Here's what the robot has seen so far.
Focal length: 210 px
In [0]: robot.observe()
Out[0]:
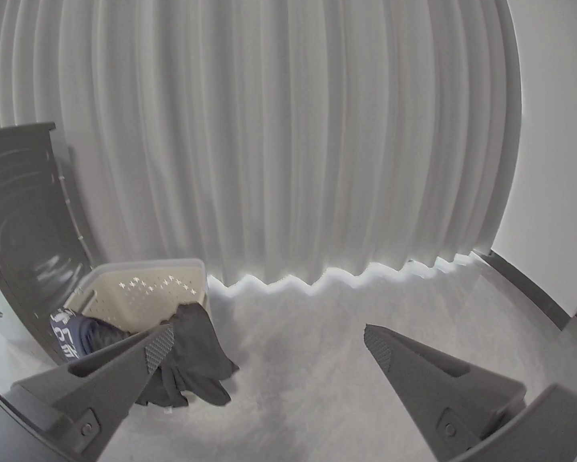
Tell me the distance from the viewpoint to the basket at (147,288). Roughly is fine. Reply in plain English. Close to 56 centimetres.
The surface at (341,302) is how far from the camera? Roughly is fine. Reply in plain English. 91 centimetres from the camera.
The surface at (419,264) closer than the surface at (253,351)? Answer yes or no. No
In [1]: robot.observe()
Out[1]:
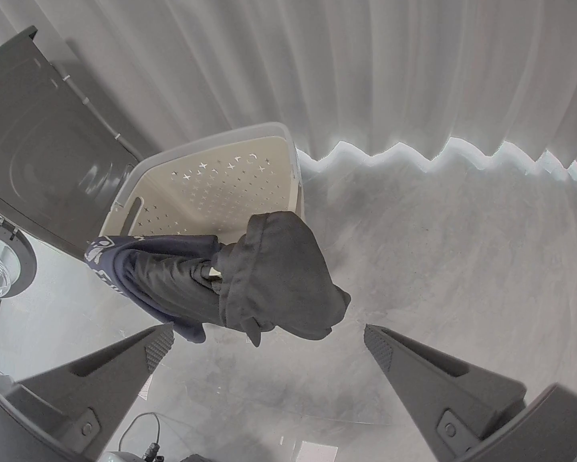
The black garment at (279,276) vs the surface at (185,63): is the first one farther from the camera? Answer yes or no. No
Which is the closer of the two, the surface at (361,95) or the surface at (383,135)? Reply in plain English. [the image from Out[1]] The surface at (361,95) sits closer.
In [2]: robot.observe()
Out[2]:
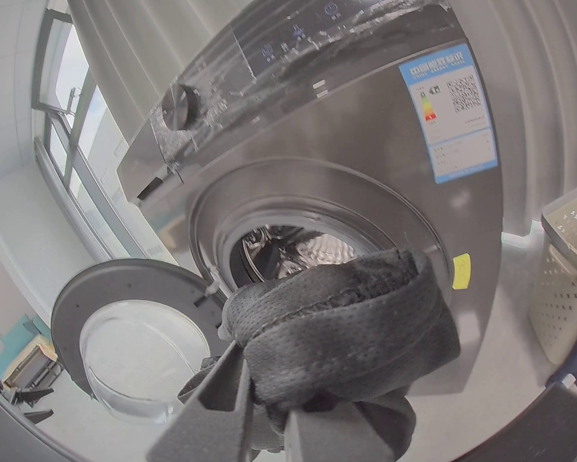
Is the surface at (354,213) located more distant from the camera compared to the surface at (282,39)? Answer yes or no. Yes
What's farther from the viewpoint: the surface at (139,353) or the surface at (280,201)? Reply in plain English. The surface at (139,353).
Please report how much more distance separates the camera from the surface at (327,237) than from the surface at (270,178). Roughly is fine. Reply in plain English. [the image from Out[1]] Approximately 16 centimetres.
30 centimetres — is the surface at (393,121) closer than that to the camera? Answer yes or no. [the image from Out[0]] No
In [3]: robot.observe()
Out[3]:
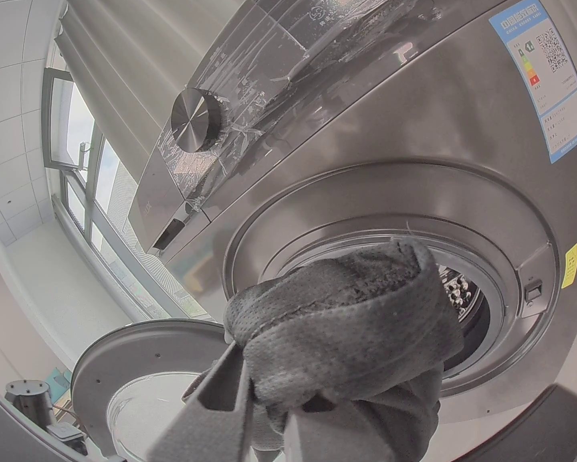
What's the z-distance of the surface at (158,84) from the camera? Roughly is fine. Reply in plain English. Roughly 67 centimetres.
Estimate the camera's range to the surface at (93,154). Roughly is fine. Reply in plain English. That's 145 centimetres.
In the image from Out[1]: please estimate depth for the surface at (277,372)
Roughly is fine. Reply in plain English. 45 centimetres.
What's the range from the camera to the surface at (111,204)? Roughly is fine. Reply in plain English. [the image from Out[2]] Around 207 centimetres.
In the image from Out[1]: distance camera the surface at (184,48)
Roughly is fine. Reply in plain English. Roughly 44 centimetres from the viewpoint.
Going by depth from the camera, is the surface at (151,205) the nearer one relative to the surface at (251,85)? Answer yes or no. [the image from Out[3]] No
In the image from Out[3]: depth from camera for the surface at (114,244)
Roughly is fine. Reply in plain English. 213 centimetres or so.
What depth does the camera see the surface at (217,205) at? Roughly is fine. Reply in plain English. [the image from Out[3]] Close to 22 centimetres.
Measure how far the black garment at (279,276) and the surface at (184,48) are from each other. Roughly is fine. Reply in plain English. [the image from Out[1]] Roughly 70 centimetres.
